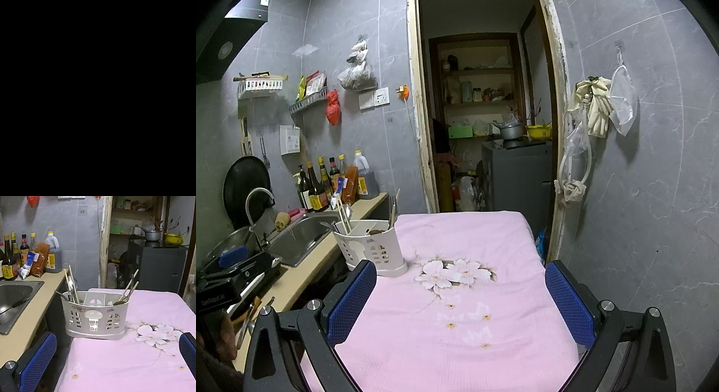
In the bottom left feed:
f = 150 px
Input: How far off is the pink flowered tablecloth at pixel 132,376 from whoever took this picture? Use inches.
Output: About 12.5 in from the camera.
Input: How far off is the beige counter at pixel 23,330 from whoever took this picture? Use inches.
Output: About 15.7 in from the camera.
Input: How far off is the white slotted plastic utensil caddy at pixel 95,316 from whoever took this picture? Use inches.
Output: About 15.2 in from the camera.
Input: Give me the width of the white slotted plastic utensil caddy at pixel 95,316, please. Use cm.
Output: Just about 17.4 cm.
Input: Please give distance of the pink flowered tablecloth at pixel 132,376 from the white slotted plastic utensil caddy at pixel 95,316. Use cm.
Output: About 18.3 cm apart.
